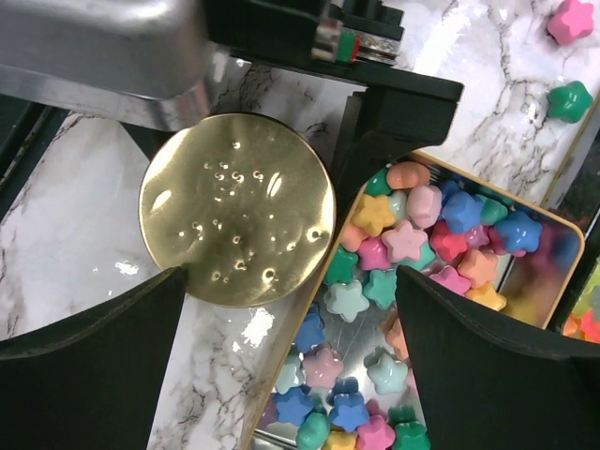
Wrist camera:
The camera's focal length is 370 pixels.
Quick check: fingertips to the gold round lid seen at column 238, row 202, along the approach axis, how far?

2.5 cm.

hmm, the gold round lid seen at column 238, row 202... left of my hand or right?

Left.

